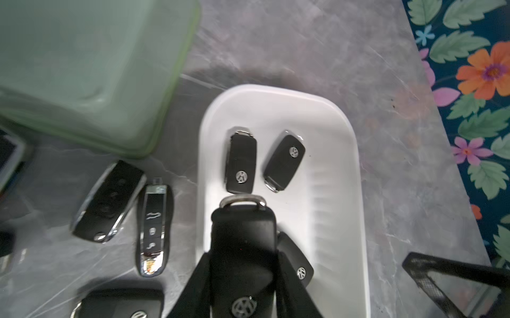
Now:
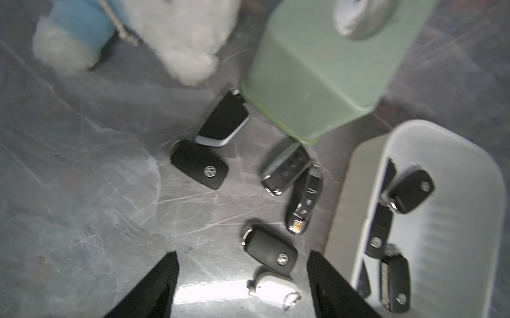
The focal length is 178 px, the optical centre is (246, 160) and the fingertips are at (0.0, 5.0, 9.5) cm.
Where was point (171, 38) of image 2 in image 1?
out of view
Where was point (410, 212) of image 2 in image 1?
[287, 185]
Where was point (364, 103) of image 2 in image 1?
[85, 95]
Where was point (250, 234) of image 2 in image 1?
[80, 310]
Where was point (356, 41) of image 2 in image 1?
out of view
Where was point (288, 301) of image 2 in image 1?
out of view
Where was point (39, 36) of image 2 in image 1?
out of view
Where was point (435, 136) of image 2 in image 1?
[273, 97]
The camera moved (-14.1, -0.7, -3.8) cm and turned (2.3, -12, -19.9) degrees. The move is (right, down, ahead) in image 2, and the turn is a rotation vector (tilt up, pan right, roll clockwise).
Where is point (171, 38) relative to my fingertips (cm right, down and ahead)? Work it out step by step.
Match in image 1: out of view, so can't triangulate
Estimated depth ≈ 16.8 cm
Right of the camera ≈ -7.0 cm
Down from the camera ≈ -10.8 cm
Offset = (right, down, depth) - fingertips = (-7.0, -10.8, 16.8) - (0.0, 5.0, 9.5) = (-7.0, -15.8, 7.3) cm
Between the fingers? no
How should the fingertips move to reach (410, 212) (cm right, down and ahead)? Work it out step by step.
Match in image 1: (287, 185)
Lens distortion: small
Without the rotation = (287, 185) rotated by (-2.3, 12, 19.9) degrees = (315, 214)
Disparity in x = 315 - 410 = -95 px
Pixels from centre = 315 - 246 = 69 px
Depth = (focal length × move right - pixels from centre × move ahead) / disparity = (178 × (-14.1) - 69 × (-3.8)) / (-95) = (-2509.8 - (-262.2)) / (-95) = -2247.6 / (-95) = 23.7 cm
Right of the camera ≈ 21.9 cm
Down from the camera ≈ 6.5 cm
Offset = (right, down, depth) - fingertips = (21.9, 6.5, 23.7) - (0.0, 5.0, 9.5) = (21.9, 1.5, 14.2) cm
Between the fingers? no
